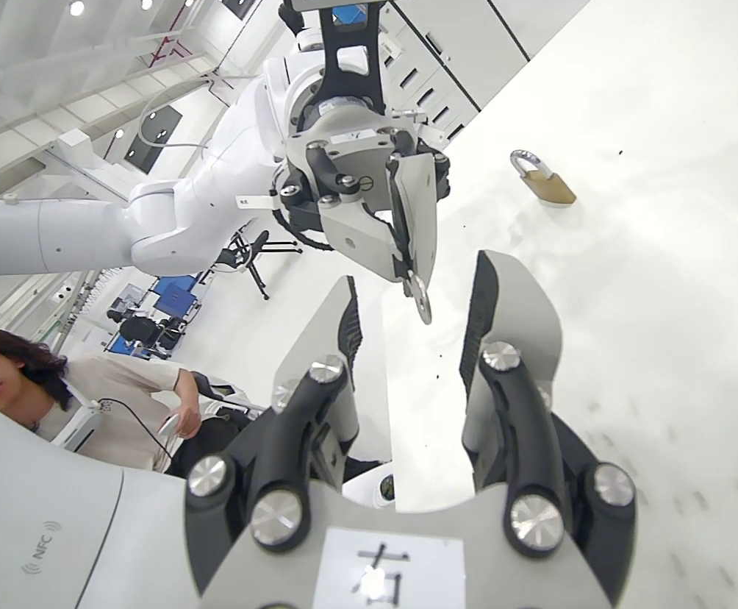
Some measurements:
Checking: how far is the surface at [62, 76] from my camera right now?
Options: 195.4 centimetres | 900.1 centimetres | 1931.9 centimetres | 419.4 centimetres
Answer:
419.4 centimetres
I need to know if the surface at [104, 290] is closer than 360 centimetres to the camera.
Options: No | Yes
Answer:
No
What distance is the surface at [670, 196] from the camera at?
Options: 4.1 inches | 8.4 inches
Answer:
8.4 inches
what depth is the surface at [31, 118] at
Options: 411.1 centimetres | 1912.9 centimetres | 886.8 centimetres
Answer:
411.1 centimetres
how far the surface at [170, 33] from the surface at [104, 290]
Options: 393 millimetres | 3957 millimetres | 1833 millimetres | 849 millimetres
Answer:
3957 millimetres
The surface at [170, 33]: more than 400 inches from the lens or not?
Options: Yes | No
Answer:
No
